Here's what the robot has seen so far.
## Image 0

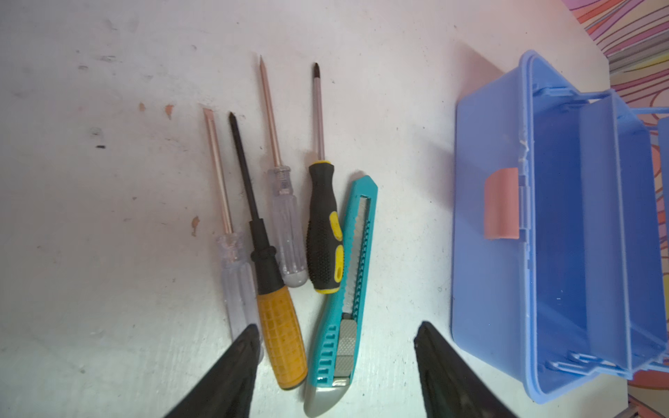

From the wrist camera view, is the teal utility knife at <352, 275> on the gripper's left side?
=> No
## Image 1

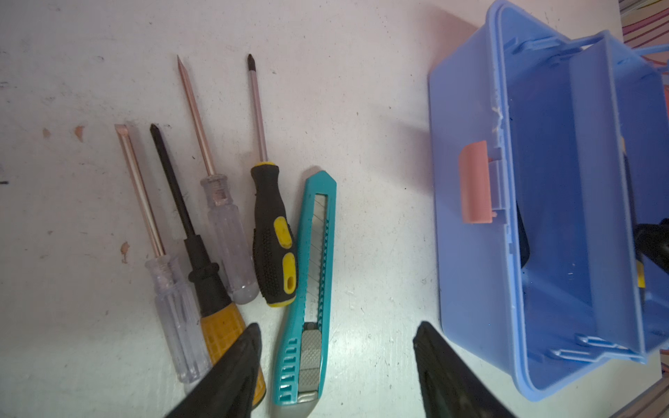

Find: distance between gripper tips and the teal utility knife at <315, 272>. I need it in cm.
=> Roughly 7.3 centimetres
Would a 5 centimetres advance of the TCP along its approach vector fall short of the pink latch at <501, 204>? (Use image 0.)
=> Yes
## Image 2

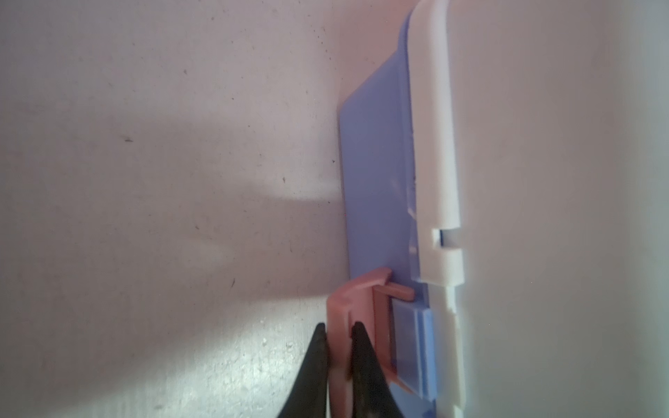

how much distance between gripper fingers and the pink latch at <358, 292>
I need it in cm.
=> Roughly 2.0 centimetres
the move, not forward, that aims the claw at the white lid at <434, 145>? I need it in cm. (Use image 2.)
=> 3.4 centimetres to the right and 6.9 centimetres up
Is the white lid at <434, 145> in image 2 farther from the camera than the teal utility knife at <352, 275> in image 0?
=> No
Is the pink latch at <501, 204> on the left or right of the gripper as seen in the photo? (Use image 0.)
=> Right
